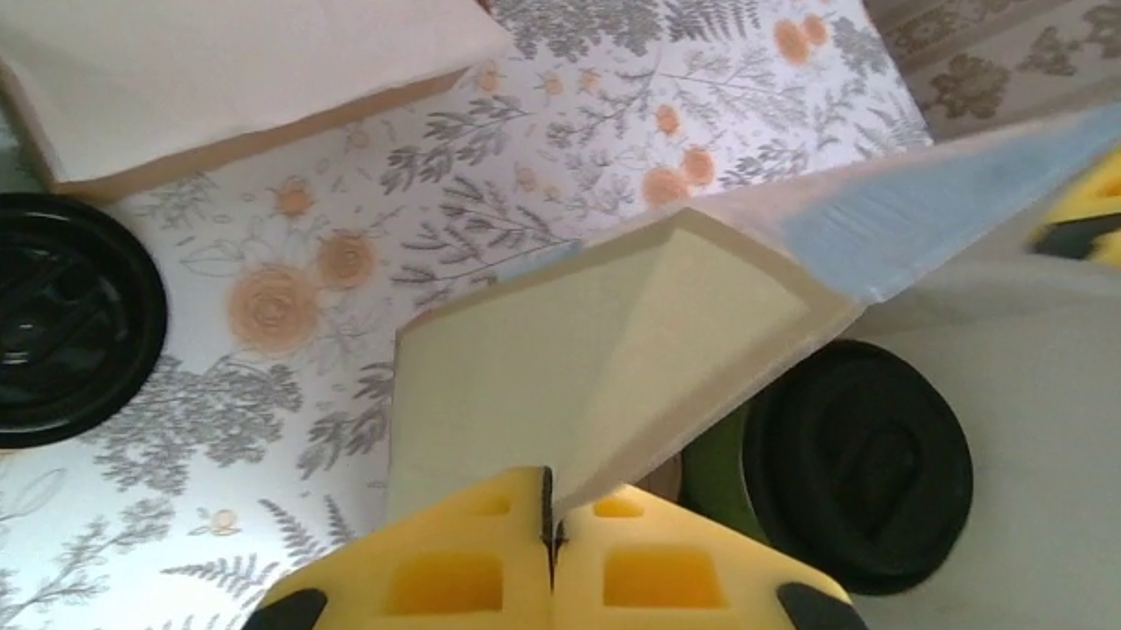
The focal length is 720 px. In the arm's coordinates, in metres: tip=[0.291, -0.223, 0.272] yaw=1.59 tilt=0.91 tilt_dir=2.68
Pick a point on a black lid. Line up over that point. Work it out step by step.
Black lid: pixel (52, 292)
Going straight down, the gripper lands at: (235, 491)
Error right in the picture: about -0.078 m
Error up in the picture: about 0.072 m
Picture right, in the arm's axes = (cos(yaw), sin(yaw)) = (cos(1.59), sin(1.59)) = (-0.019, 1.000)
Picture up, in the arm's axes = (-sin(yaw), cos(yaw)) = (-1.000, -0.019)
Move = error right * picture right + error up * picture up = -0.078 * (-0.019, 1.000) + 0.072 * (-1.000, -0.019) = (-0.071, -0.079) m
Target = tip + move = (0.291, -0.223) + (-0.071, -0.079) = (0.220, -0.302) m
Distance to move = sqrt((-0.071)^2 + (-0.079)^2) = 0.106 m
Lined up before the move (within 0.02 m)? 0.106 >= 0.02, so no
